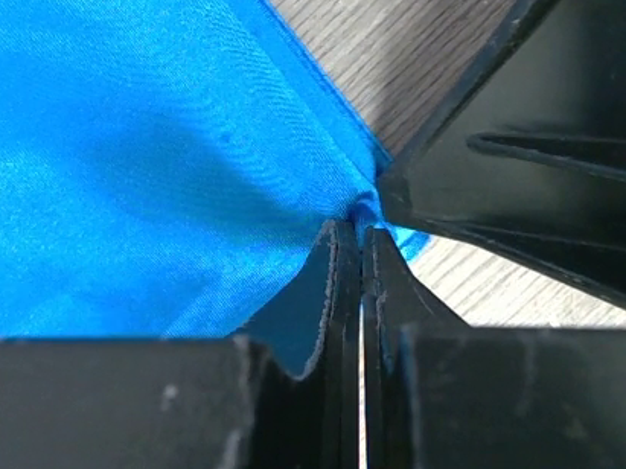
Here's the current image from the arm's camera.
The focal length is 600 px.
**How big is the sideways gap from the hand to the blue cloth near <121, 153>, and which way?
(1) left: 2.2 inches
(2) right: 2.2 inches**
1

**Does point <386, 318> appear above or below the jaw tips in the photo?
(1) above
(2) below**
2

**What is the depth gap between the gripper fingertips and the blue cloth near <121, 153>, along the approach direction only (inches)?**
0.4 inches

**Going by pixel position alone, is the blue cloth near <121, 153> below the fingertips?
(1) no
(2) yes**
1

